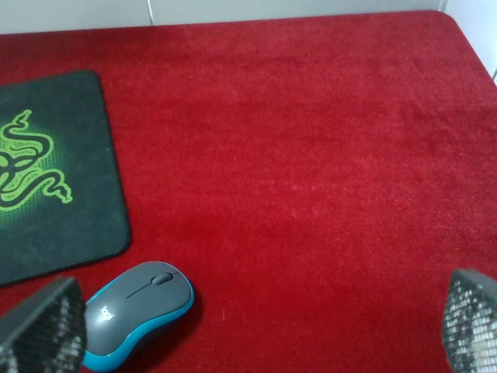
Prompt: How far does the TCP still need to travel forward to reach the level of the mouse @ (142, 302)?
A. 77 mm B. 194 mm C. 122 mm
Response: B.

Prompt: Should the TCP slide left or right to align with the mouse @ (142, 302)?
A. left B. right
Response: A.

